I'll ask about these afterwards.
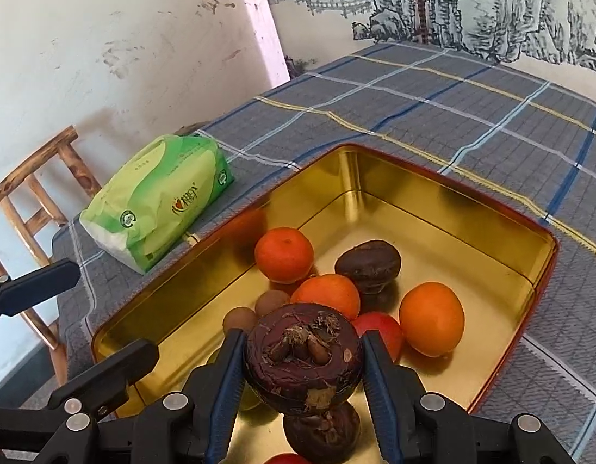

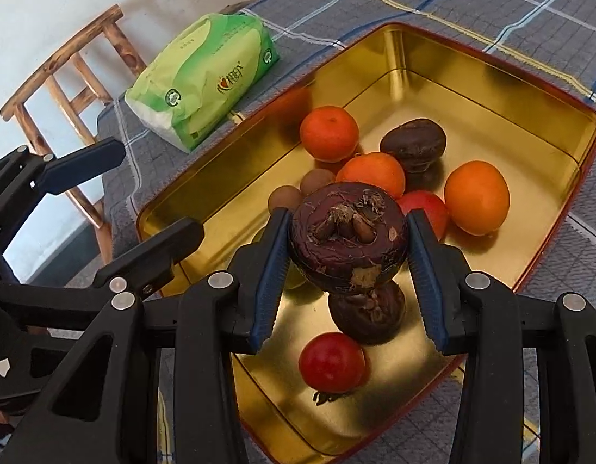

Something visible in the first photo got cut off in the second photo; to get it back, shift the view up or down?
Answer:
up
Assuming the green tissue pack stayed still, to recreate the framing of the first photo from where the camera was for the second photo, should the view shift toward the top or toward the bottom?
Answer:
toward the top
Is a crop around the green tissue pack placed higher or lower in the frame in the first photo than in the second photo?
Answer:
lower
